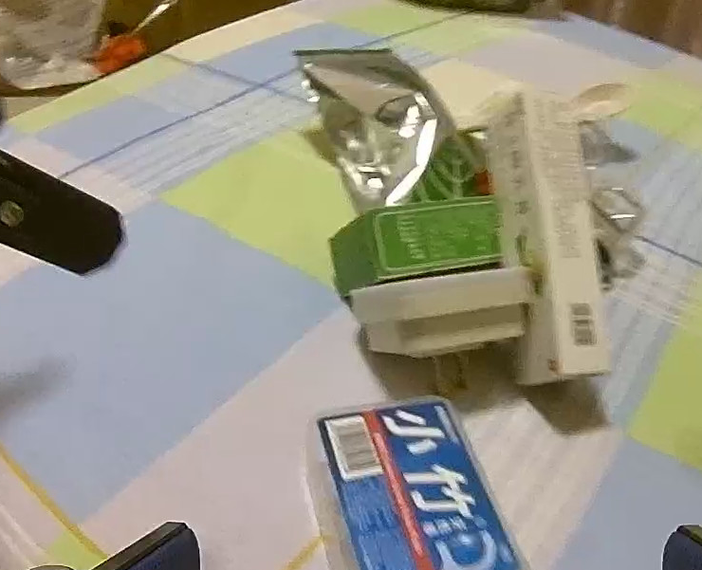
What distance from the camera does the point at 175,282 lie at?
348mm

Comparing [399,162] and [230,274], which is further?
[399,162]

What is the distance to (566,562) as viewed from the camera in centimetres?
23.1

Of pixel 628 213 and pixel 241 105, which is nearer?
pixel 628 213

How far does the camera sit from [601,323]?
0.276m

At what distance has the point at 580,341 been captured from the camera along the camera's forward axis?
27.1 centimetres

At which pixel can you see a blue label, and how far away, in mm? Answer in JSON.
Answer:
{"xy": [420, 525], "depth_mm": 205}

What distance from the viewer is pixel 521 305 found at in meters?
0.281

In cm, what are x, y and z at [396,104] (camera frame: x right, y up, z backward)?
(2.5, 10.8, -41.6)

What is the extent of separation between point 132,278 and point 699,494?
11.16 inches

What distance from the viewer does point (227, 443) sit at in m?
0.269

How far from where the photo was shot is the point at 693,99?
0.624 meters

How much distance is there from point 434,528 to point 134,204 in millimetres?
281

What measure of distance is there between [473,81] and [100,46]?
2.923 feet

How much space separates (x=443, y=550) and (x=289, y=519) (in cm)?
6.6

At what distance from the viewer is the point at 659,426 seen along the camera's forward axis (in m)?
0.288

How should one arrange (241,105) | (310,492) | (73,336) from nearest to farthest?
(310,492) → (73,336) → (241,105)

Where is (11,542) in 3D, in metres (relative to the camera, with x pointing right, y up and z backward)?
(-0.125, -0.088, -0.224)
